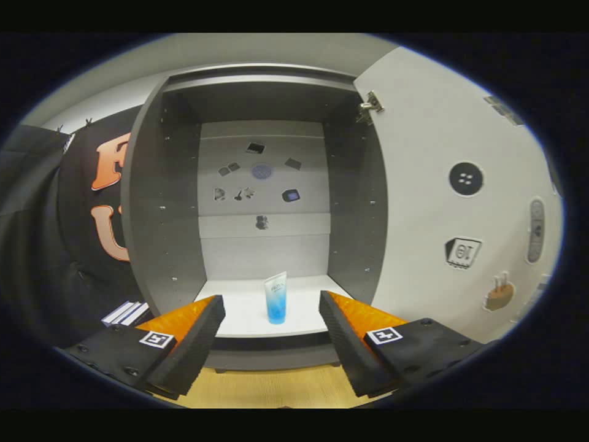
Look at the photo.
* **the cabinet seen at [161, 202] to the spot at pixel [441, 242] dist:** 42 cm
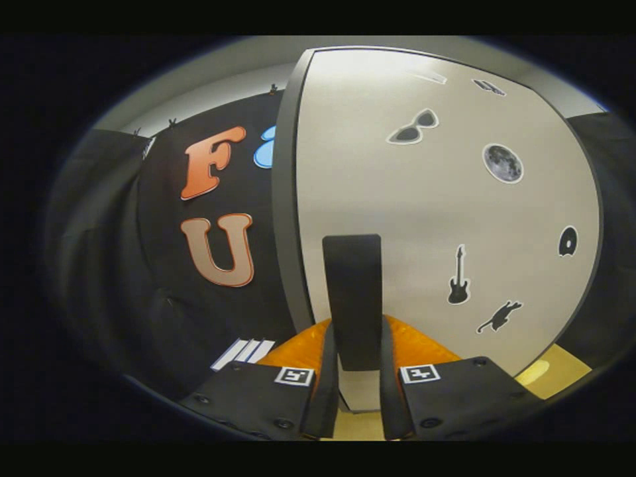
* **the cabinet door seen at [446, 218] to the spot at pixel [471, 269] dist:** 6 cm
